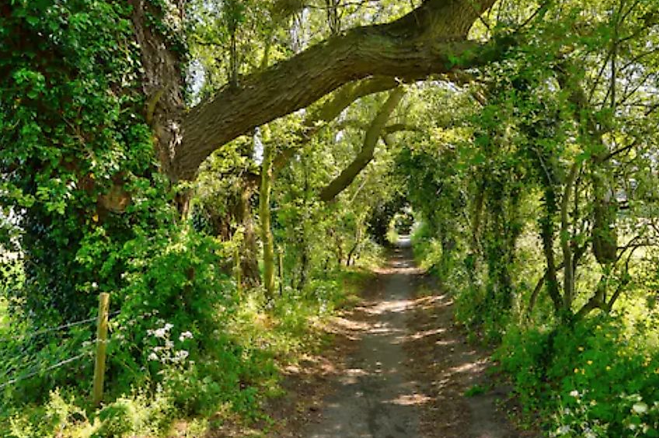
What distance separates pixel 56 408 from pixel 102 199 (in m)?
2.70

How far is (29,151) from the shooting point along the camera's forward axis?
18.9ft

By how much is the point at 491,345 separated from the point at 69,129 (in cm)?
799

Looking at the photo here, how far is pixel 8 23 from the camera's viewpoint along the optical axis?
224 inches

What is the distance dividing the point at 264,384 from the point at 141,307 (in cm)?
244

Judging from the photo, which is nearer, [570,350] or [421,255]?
[570,350]

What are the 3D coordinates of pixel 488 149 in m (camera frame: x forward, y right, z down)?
(7.81, 2.59, -1.13)

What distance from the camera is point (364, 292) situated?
19448mm

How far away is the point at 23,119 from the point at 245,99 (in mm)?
3030

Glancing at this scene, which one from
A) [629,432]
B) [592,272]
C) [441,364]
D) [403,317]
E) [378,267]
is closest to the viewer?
[629,432]

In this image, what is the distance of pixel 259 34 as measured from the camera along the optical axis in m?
8.78

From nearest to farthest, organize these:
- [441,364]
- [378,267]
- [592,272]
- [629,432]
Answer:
[629,432]
[592,272]
[441,364]
[378,267]

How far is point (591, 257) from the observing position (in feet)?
23.6

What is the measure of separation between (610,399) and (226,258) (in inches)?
364

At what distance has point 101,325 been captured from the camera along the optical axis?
5.42 meters

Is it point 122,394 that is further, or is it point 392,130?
point 392,130

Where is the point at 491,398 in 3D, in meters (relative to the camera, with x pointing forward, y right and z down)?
(7.15, 2.43, 2.68)

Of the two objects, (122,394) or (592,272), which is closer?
(122,394)

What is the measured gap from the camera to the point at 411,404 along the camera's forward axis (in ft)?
25.0

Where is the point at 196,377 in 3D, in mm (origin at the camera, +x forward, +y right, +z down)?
(6192, -1705, 2036)

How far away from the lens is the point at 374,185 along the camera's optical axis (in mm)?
23474

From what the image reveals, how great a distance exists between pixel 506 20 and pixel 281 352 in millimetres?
6977

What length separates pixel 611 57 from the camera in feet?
19.0
